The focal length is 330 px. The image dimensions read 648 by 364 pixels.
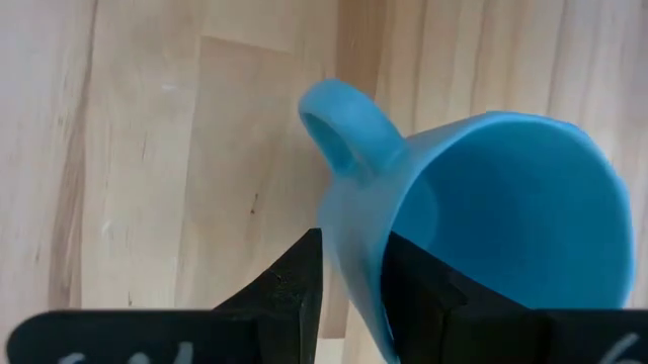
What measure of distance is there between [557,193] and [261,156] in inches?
5.03

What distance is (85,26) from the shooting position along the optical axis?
147 millimetres

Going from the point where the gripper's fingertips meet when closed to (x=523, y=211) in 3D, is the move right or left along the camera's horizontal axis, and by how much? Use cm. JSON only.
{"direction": "right", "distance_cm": 6.8}

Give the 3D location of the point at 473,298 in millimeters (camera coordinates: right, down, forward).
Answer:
(29, 22, 61)

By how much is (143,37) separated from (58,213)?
9.0 cm

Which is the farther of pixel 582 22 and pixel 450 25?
pixel 582 22

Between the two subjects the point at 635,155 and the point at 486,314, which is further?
the point at 635,155

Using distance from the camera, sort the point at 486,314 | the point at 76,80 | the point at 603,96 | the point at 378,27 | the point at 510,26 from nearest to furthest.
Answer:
1. the point at 486,314
2. the point at 76,80
3. the point at 378,27
4. the point at 510,26
5. the point at 603,96

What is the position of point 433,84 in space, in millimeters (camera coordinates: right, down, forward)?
(65, -57, 188)

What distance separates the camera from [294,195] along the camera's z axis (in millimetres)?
175

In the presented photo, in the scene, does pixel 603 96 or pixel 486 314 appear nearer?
pixel 486 314

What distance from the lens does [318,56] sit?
0.17 meters

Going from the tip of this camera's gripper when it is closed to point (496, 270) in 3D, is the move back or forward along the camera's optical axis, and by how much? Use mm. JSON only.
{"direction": "forward", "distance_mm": 25}

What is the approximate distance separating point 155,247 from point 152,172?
0.04 m

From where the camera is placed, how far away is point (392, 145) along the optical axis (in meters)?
0.10

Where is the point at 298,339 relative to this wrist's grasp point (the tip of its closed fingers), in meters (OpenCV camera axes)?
(-0.015, 0.009, -0.051)

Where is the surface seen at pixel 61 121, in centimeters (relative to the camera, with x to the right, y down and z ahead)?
(-11.8, -2.8, 14.7)

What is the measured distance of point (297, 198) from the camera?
17.5 cm

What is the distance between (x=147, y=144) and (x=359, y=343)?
0.516 ft

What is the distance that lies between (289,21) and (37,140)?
12.9cm

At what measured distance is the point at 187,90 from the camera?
6.26 inches

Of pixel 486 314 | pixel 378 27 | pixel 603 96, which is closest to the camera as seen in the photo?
pixel 486 314

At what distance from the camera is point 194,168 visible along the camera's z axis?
0.16 meters

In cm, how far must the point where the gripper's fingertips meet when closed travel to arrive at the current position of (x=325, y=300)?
8.8

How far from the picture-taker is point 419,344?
0.07m

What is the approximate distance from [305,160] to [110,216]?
9.7 centimetres

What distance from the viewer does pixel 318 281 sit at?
0.08 metres
